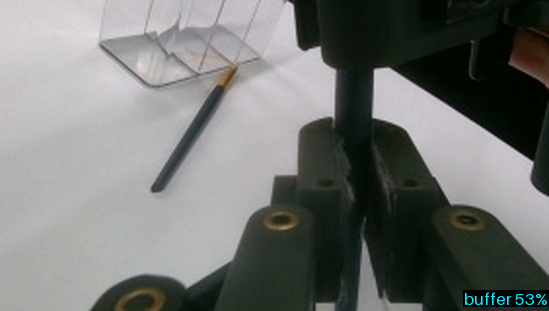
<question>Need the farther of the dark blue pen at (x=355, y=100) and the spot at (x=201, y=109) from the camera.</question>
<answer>the spot at (x=201, y=109)</answer>
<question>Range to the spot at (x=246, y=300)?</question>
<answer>5 cm</answer>
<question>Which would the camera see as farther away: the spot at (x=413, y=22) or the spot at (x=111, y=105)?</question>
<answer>the spot at (x=111, y=105)</answer>
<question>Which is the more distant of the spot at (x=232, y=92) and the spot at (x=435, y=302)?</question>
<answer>the spot at (x=232, y=92)</answer>
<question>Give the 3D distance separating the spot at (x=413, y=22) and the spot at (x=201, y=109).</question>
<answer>22 cm</answer>
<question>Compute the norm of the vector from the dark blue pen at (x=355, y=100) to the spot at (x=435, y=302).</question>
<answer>4 cm</answer>
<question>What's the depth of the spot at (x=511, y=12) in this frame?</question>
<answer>8 cm</answer>
